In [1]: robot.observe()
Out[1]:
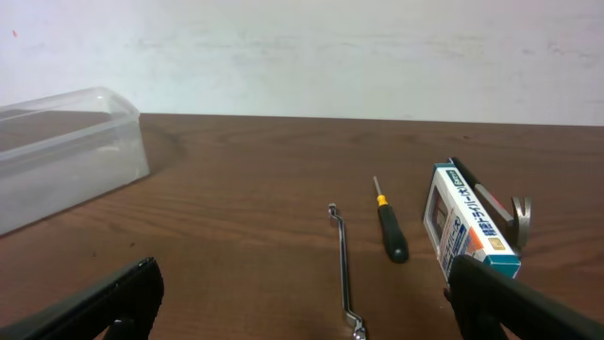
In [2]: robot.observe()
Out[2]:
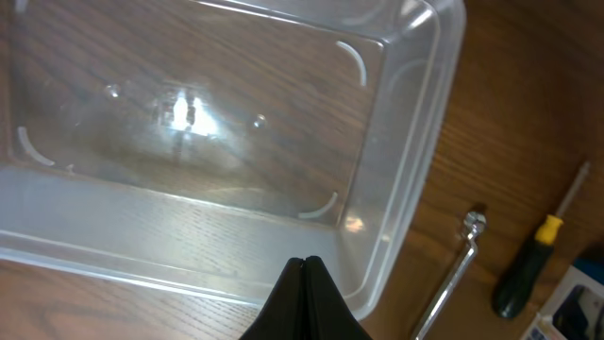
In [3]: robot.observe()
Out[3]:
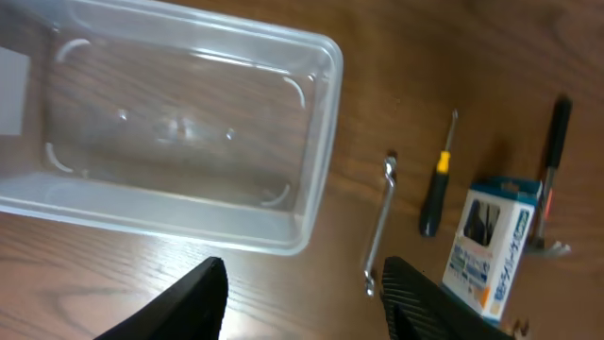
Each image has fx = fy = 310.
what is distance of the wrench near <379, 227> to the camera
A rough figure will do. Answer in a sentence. Along the camera's viewing axis, the wrench near <379, 227> is 364 millimetres out.
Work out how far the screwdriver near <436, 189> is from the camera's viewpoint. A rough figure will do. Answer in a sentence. Along the camera's viewing axis, the screwdriver near <436, 189> is 349 millimetres out.
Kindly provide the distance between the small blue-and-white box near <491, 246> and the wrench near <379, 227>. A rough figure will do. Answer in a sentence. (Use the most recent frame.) The actual distance between the small blue-and-white box near <491, 246> and the wrench near <379, 227> is close to 114 millimetres.
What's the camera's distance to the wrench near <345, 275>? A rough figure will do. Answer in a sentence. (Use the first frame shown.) The camera's distance to the wrench near <345, 275> comes out to 291 millimetres.
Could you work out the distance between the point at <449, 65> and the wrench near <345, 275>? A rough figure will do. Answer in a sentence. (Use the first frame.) The estimated distance from the wrench near <345, 275> to the point at <449, 65> is 430 millimetres.
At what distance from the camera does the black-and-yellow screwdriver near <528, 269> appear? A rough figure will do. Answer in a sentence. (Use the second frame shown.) The camera's distance to the black-and-yellow screwdriver near <528, 269> comes out to 259 millimetres.
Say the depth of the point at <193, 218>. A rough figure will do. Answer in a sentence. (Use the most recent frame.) The point at <193, 218> sits 354 millimetres from the camera.
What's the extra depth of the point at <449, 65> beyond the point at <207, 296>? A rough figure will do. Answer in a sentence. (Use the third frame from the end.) How much farther the point at <449, 65> is than the point at <207, 296> from the camera: 252 millimetres.
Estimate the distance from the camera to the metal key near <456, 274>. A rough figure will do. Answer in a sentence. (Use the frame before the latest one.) The distance from the camera to the metal key near <456, 274> is 275 millimetres.
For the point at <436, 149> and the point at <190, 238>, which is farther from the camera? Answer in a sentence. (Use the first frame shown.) Of the point at <436, 149> and the point at <190, 238>, the more remote from the camera is the point at <436, 149>.
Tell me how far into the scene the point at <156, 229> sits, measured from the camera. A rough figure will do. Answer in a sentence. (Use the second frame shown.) The scene depth at the point at <156, 229> is 277 millimetres.
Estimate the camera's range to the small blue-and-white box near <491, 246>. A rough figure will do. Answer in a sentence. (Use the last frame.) Along the camera's viewing axis, the small blue-and-white box near <491, 246> is 305 millimetres out.
